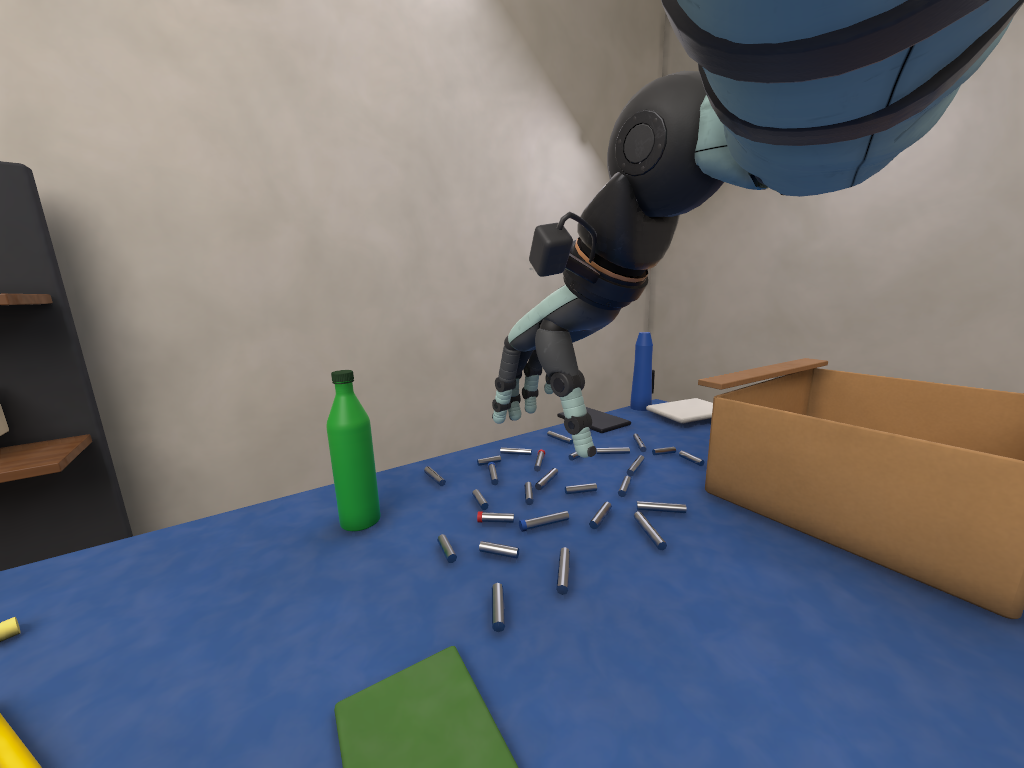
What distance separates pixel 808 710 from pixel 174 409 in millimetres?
1794

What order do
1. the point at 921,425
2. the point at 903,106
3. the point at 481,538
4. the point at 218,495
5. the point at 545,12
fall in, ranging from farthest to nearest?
the point at 545,12
the point at 218,495
the point at 921,425
the point at 481,538
the point at 903,106

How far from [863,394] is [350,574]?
1.129 meters

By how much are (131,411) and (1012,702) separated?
2.010 metres

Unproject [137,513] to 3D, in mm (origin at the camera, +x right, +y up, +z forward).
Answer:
(-1309, -453, 1375)

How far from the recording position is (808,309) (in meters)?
1.940

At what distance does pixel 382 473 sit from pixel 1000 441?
1243 mm

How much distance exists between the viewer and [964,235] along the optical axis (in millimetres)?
1492

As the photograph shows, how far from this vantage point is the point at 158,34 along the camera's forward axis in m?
1.200

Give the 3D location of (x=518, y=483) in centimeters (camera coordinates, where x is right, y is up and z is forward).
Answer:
(1.4, -21.5, 84.9)

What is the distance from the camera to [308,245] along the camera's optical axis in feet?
4.978

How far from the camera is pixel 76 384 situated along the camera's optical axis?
1120 mm

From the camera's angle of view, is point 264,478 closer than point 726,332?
Yes

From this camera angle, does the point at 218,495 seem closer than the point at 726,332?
Yes

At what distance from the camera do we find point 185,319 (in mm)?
1354

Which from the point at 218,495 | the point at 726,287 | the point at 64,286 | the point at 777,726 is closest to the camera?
the point at 777,726

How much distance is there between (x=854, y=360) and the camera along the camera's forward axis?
1820mm

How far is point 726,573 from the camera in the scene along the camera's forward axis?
568 mm

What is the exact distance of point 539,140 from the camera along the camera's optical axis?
1.997 m

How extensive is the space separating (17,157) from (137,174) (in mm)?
247

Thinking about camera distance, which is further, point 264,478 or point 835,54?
point 264,478

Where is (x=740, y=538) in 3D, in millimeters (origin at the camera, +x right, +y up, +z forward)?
(375, -254, 646)

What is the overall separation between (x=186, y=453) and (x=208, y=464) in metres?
0.080
